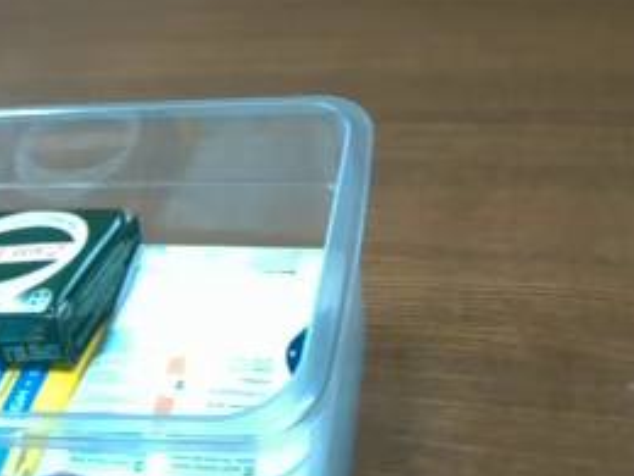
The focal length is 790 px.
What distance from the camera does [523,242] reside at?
0.34 metres

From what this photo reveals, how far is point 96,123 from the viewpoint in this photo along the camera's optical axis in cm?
29.1

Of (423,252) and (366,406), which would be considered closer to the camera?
(366,406)

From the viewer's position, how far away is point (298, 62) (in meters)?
0.48

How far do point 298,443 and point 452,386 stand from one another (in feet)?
0.30

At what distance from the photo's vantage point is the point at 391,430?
0.28m

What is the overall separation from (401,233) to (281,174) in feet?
0.30

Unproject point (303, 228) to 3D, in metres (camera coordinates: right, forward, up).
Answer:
(-0.004, 0.298, 0.004)

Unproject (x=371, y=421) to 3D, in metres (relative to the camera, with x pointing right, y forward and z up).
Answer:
(0.020, 0.289, -0.066)

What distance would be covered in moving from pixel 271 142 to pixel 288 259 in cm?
4.6

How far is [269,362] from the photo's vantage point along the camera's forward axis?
0.26 metres

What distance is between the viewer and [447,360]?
0.995 ft

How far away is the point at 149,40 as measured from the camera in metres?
0.54

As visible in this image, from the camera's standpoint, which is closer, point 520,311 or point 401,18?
point 520,311

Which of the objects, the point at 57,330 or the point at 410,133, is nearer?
the point at 57,330

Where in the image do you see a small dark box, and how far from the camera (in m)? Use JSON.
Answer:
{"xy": [20, 286], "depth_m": 0.273}

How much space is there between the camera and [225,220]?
30.4 centimetres
